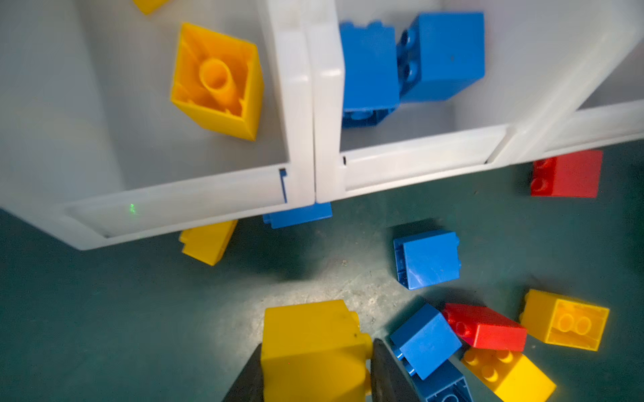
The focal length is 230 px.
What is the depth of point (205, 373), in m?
0.157
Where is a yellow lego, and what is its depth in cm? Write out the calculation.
Position in the image: (316, 349)
Endpoints: (261, 351), (372, 351)
Apparent span = 372 - 261 = 111 px
Real span ≈ 4.2 cm
Depth = focal length × real span / apparent span = 230 × 4.2 / 111 = 8.7 cm
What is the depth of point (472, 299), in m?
0.178
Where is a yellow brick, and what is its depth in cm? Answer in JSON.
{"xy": [504, 369], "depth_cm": 15.5}
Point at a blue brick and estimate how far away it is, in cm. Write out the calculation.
Position in the image: (428, 264)
Endpoints: (422, 233), (433, 284)
Apparent span = √((433 - 422)² + (284 - 233)²) = 52 px
Real span ≈ 3.4 cm
Depth = focal length × real span / apparent span = 230 × 3.4 / 52 = 15.0 cm
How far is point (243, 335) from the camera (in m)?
0.158
